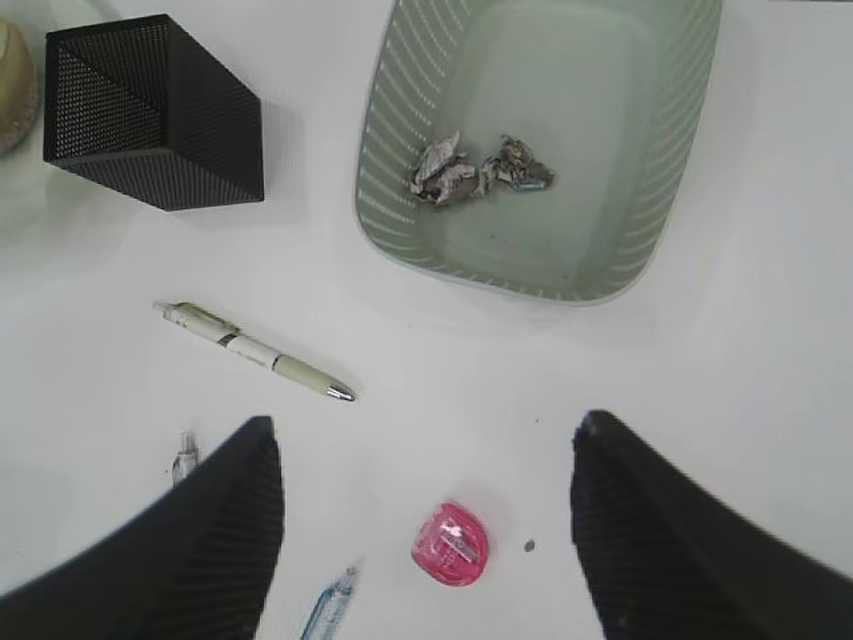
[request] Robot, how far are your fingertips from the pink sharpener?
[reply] About 27.4 centimetres.
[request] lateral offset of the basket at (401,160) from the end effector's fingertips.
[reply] My estimate is 0.7 centimetres to the left.
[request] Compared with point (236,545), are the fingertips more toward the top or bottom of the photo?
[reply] The fingertips are nearer the top of the photo than point (236,545).
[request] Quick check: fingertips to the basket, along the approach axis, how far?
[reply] 28.2 centimetres or so.
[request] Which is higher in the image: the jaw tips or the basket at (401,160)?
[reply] In the image, the basket at (401,160) appears higher than the jaw tips.
